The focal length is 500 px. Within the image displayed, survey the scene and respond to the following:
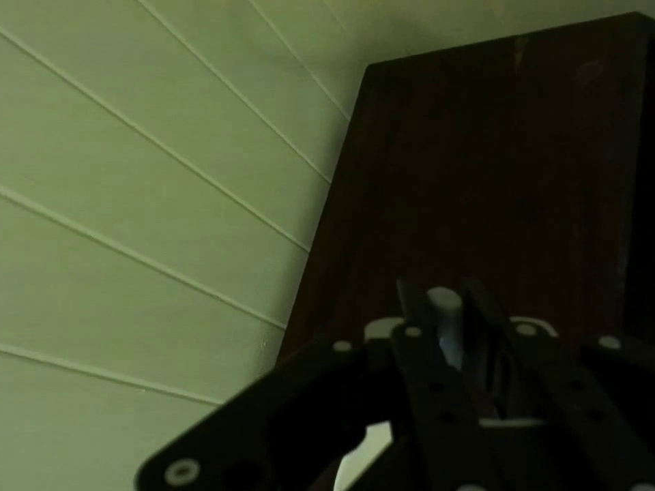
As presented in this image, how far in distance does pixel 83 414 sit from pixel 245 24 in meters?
0.348

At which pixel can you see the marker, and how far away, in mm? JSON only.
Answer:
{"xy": [449, 321], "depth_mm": 146}

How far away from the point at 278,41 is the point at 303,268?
22.9 cm

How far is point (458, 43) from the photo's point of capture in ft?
2.676

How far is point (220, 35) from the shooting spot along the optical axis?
439mm

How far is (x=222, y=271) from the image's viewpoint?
1.483ft

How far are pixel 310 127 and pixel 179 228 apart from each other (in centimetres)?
19.6

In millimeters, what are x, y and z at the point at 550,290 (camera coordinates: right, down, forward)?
(162, 32, 355)

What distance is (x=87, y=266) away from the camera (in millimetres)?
357

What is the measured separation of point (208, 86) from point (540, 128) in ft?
0.927

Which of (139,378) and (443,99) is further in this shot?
(443,99)

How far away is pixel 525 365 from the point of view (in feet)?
0.347

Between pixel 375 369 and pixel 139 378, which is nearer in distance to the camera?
pixel 375 369

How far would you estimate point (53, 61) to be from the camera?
33.4cm

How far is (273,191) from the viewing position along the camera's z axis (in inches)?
19.63

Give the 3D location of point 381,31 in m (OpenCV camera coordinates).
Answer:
(0.069, -0.273, 0.637)

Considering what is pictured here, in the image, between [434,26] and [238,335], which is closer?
[238,335]

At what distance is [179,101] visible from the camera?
0.410 metres
